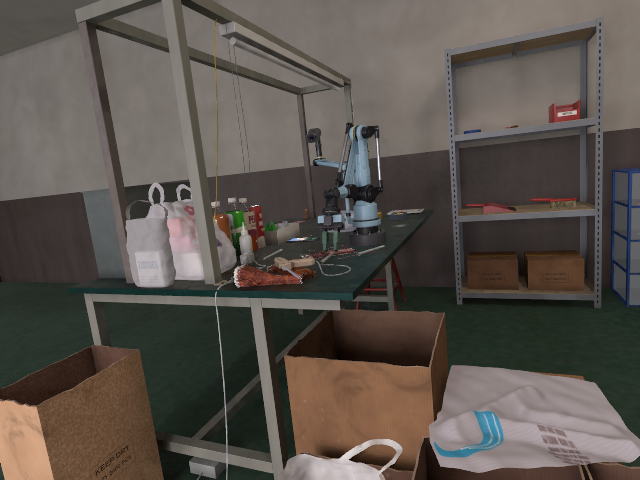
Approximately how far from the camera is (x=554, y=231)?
3058mm

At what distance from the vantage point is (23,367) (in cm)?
267.9

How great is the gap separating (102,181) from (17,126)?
1526mm

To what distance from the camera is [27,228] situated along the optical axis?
5389 mm

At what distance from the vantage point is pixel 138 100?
429.7cm

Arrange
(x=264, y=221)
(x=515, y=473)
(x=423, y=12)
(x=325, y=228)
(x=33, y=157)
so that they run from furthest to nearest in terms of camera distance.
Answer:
(x=33, y=157)
(x=264, y=221)
(x=423, y=12)
(x=325, y=228)
(x=515, y=473)

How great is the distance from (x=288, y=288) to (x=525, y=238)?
2620mm

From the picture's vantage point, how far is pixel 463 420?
39.35 inches

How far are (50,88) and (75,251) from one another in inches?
77.70

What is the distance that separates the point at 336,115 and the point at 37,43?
3.829 m

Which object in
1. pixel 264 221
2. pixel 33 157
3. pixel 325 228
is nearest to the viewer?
pixel 325 228

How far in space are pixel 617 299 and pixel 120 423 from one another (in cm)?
308.7

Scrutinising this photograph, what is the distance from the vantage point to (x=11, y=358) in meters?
2.859

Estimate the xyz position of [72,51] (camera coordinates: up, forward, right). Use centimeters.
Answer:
(211.8, 451.3, -278.1)

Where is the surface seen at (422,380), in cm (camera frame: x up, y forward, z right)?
(-37.8, 108.0, 27.6)

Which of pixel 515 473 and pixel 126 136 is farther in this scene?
pixel 126 136

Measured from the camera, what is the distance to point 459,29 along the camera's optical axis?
119.76 inches

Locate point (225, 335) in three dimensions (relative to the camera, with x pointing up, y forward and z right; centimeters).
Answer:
(-68.2, 287.0, -67.5)

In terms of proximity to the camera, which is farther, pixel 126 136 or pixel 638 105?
pixel 126 136

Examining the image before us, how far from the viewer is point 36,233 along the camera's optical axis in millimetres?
5339

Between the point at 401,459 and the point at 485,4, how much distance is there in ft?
10.249

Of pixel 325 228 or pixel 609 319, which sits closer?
pixel 325 228

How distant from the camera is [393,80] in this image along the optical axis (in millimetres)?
3289
